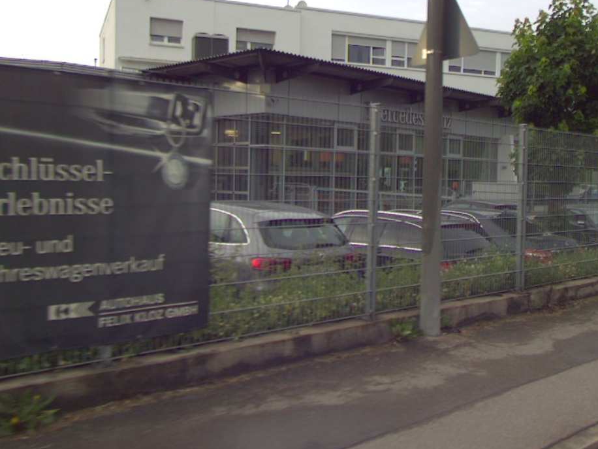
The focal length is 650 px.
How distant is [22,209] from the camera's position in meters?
3.89

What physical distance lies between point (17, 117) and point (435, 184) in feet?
11.9

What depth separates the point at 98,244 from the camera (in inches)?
166

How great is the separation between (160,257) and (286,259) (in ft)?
5.92

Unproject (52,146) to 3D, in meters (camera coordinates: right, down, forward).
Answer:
(-1.52, -0.46, 3.99)

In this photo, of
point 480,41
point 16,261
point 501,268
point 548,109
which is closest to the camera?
point 16,261

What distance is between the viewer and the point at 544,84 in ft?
39.0

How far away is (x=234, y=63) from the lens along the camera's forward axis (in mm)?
20095

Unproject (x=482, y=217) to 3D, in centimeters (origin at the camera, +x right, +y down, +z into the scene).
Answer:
(197, -7, 694)

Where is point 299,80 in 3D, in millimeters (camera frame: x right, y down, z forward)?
(10, -4479, 20673)

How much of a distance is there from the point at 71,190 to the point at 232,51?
589 inches

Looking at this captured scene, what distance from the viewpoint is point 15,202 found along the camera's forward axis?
153 inches

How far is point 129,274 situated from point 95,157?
0.78m

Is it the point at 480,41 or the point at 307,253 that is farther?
the point at 307,253

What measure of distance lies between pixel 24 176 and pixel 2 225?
0.31m

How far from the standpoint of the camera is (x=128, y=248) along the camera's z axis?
4.33 meters

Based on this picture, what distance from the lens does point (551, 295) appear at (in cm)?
773

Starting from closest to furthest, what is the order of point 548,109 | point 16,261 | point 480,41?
point 16,261 < point 480,41 < point 548,109

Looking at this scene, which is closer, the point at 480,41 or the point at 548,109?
the point at 480,41

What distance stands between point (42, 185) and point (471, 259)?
17.2 feet

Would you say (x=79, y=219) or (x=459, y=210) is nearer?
(x=79, y=219)

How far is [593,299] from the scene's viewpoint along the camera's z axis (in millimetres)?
8203

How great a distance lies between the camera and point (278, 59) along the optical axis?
19.3 metres
